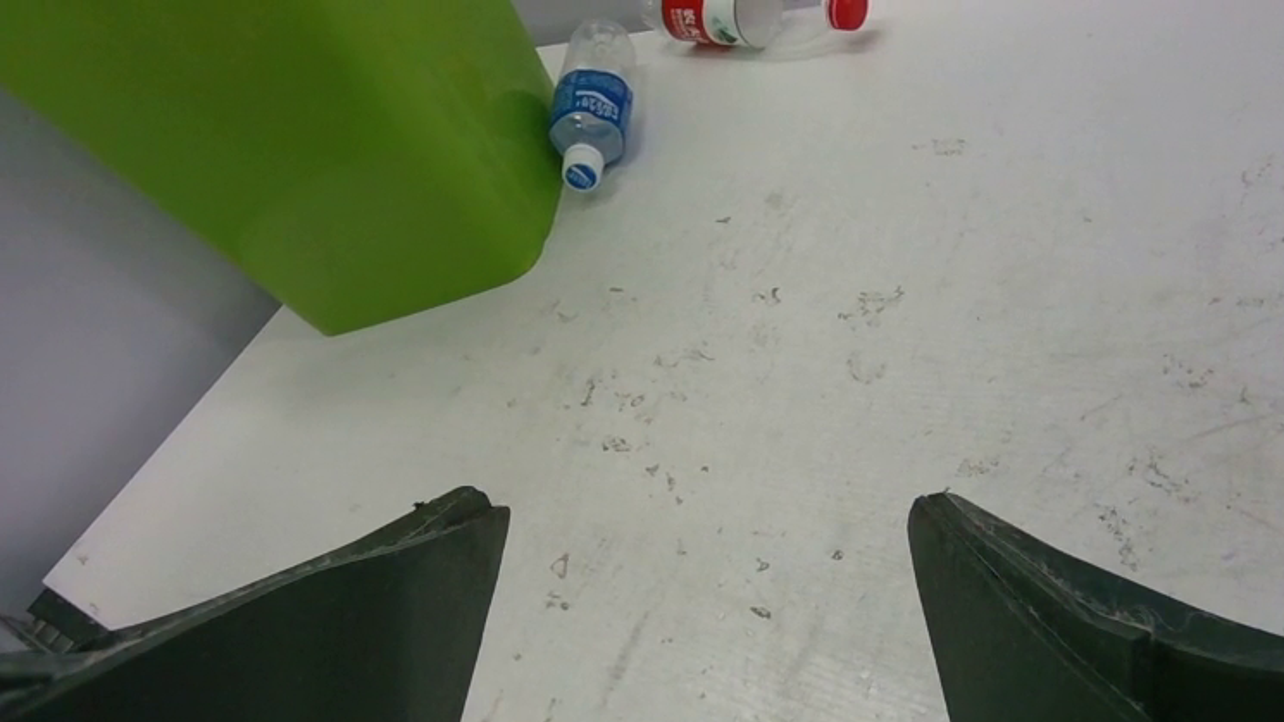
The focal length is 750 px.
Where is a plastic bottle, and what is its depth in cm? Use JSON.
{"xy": [588, 104], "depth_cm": 60.5}
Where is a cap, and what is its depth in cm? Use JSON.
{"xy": [585, 162], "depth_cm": 58.6}
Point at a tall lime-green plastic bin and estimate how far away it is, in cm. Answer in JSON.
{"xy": [324, 124], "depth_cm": 47.7}
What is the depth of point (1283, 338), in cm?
33.6
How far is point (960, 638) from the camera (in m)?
0.121
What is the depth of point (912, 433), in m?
0.379
